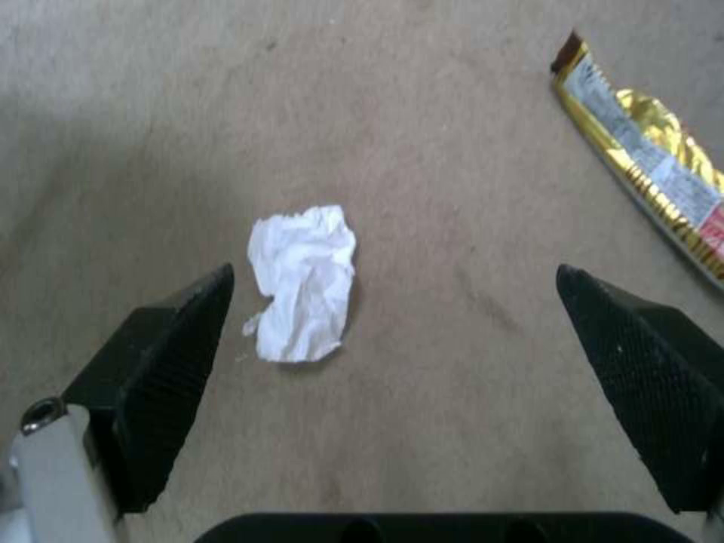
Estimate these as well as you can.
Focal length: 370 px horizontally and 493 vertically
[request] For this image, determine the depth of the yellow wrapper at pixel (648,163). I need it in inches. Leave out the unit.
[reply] 11.8
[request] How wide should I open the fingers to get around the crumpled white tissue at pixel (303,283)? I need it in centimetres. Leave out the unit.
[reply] 7.7
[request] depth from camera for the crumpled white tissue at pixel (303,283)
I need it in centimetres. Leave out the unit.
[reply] 26.4
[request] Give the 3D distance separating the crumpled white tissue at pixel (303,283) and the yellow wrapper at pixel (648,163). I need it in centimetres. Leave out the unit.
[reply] 28.9
